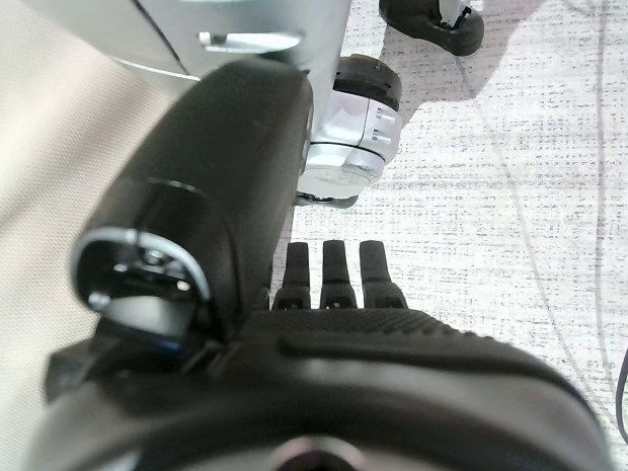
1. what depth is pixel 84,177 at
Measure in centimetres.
Close to 34.7 centimetres.
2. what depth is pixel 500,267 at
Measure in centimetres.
Close to 59.8 centimetres.
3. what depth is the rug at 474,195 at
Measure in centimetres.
Close to 60.9 centimetres.
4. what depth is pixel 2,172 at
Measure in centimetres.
Close to 30.1 centimetres.
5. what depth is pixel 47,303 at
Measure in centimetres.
Close to 33.2 centimetres.
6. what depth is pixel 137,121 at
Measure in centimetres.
Close to 38.5 centimetres.
